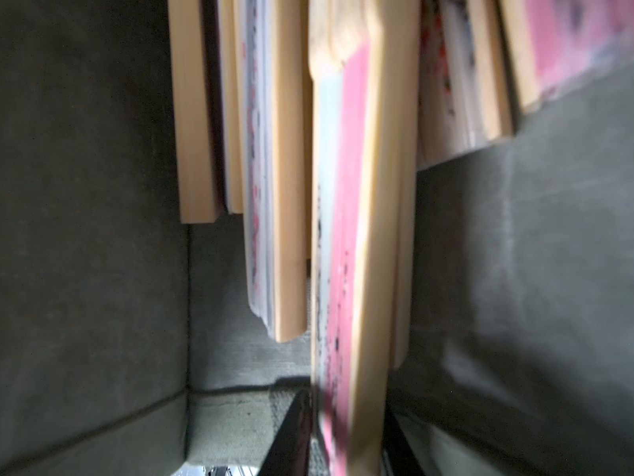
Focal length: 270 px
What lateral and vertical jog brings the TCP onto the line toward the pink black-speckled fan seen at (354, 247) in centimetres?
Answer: Jog 0.5 cm to the right and 6.1 cm up.
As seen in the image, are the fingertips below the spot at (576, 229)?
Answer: Yes.
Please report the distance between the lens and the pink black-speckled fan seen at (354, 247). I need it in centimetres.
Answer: It's about 5.9 cm away.
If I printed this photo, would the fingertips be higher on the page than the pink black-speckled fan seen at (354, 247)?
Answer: No.
